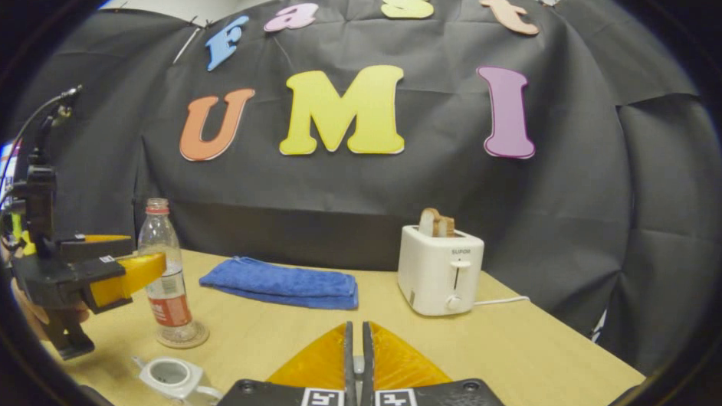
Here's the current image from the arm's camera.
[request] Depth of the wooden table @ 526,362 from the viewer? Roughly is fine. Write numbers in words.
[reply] Twenty-one centimetres.
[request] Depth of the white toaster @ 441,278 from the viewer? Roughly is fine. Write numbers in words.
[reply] Thirty-eight centimetres.
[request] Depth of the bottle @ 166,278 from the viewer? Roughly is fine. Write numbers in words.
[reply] Twenty-two centimetres.
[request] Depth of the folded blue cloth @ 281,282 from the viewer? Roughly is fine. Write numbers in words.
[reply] Fifty centimetres.
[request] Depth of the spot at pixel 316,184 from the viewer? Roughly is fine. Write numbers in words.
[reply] Sixty-five centimetres.
